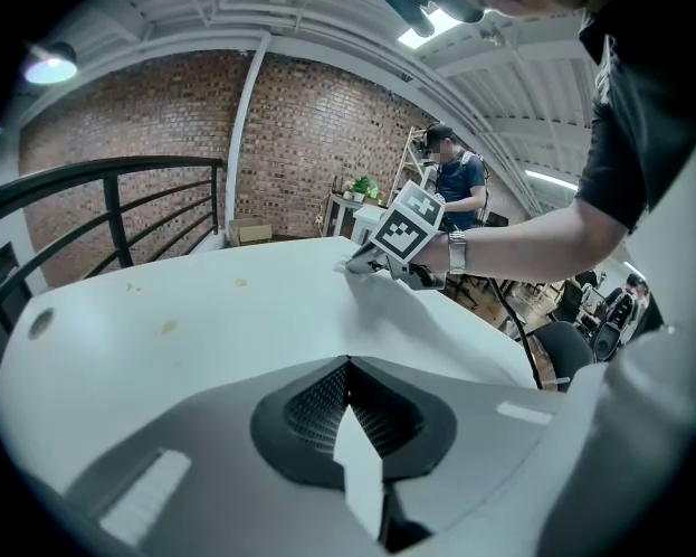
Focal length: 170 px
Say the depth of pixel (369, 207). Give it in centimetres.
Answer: ~147 cm
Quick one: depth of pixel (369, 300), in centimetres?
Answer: ~28 cm
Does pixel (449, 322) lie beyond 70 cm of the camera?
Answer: no
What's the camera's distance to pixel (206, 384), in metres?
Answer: ~0.11 m
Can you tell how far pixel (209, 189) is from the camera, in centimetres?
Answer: ~158 cm
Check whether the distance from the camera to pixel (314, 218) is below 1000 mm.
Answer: no
